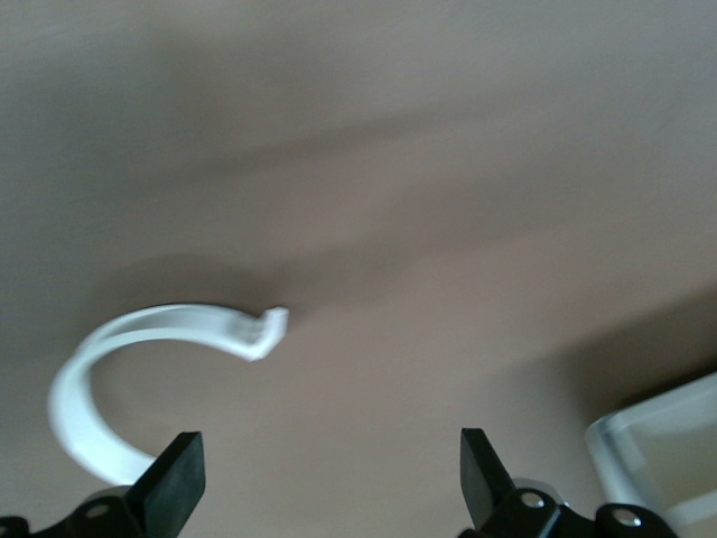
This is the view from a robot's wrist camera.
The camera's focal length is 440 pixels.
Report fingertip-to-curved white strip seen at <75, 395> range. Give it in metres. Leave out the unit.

0.211

